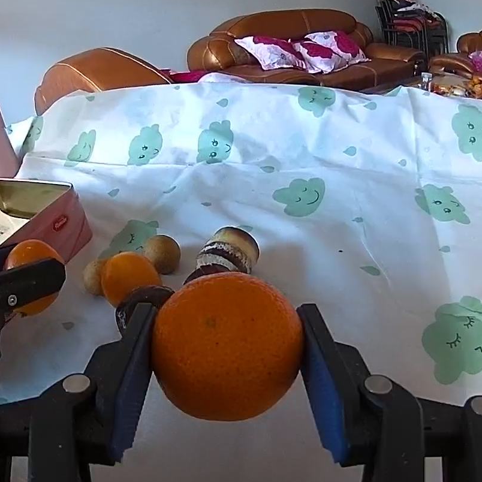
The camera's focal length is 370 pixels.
The larger orange at [227, 339] measures 4.2 cm across.
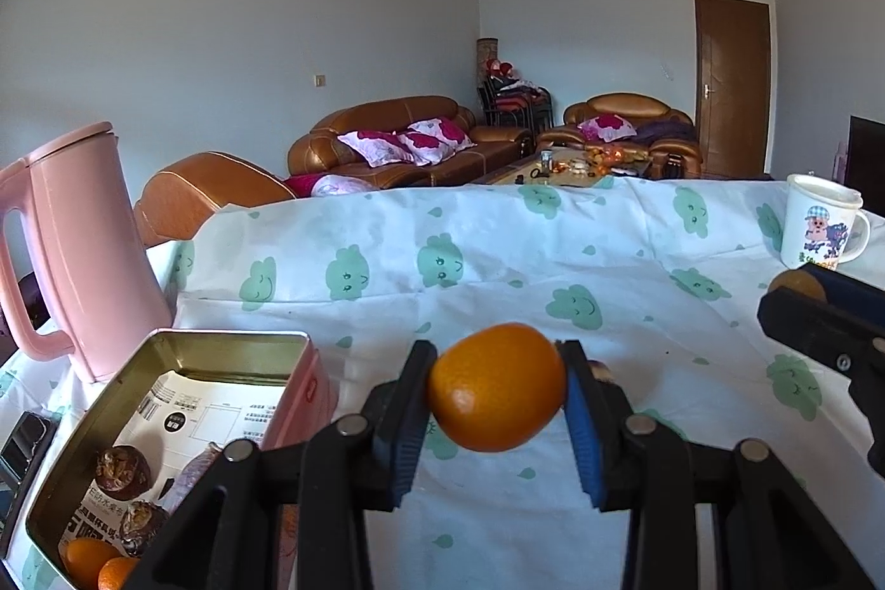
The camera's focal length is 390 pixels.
The orange at [495, 388] measures 3.7 cm across.
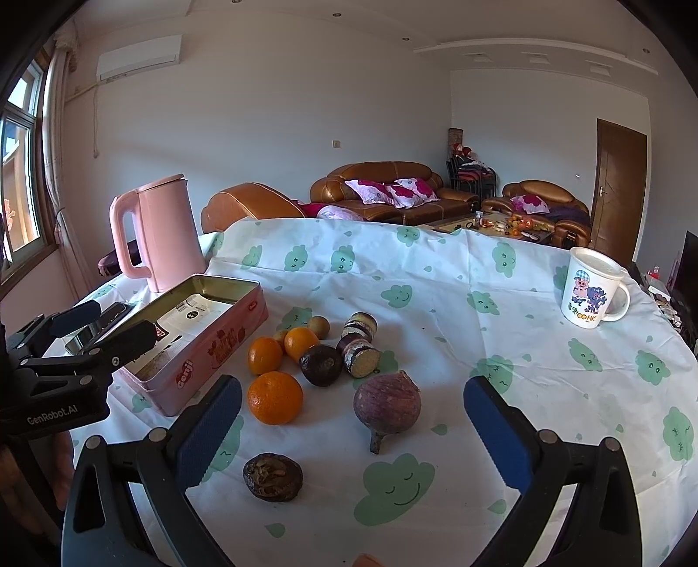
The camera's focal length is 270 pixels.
The small round brown fruit at [321, 365] measures 3.7 cm across.
